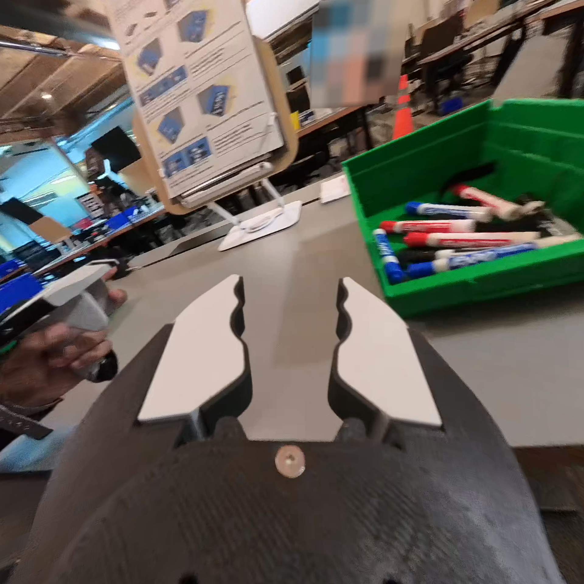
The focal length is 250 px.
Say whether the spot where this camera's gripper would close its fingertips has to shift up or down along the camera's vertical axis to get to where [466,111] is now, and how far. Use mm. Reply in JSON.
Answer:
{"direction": "up", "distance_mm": 248}

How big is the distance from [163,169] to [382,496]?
2.145 ft

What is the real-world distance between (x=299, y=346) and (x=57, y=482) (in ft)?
0.765

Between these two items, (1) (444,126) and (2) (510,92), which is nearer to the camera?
(1) (444,126)

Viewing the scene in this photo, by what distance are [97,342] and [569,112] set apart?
1.730 ft

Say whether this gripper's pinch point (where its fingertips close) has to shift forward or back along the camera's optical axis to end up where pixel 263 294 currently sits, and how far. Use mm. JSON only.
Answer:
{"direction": "forward", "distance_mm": 244}

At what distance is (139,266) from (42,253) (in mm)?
5316

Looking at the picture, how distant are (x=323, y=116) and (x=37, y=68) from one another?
623.9 cm

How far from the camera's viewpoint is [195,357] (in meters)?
0.079

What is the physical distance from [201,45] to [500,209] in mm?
585

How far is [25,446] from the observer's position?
33.8 cm

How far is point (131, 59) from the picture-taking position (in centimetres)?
51.2

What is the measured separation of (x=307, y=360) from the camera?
0.255 meters

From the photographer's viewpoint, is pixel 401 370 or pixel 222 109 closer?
pixel 401 370

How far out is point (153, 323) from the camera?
1.550ft

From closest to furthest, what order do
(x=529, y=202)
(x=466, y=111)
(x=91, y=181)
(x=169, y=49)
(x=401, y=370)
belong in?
(x=401, y=370) → (x=529, y=202) → (x=466, y=111) → (x=169, y=49) → (x=91, y=181)

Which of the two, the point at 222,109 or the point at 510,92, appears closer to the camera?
the point at 222,109

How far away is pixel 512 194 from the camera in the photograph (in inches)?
12.67

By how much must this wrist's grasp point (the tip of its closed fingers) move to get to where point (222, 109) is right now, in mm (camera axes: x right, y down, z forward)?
(-135, -348, 330)

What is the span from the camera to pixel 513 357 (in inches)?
7.14

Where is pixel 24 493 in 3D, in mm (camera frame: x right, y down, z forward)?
(-313, 236, 287)

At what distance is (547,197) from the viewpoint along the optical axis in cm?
26.9

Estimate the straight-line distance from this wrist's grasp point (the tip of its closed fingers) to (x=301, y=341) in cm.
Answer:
14.9

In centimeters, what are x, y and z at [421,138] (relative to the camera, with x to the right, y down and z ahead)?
(19.6, -23.3, 37.2)

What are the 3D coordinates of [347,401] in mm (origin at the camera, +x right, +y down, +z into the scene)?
(16, 32, 71)

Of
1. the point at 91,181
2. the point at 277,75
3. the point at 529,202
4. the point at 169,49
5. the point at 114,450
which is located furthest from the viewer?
the point at 91,181

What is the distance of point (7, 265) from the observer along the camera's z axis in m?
3.339
